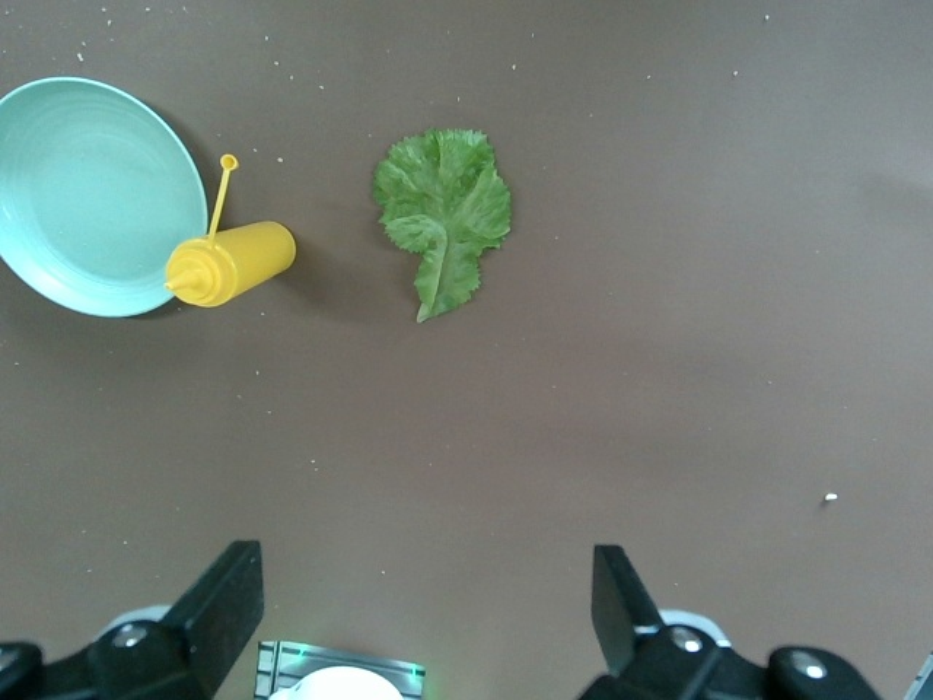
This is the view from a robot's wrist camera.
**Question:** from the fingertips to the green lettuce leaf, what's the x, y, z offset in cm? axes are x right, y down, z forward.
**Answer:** [-1.4, -18.0, 33.3]

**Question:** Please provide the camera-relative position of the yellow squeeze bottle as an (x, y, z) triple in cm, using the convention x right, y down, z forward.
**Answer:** [-16.1, -6.0, 38.3]

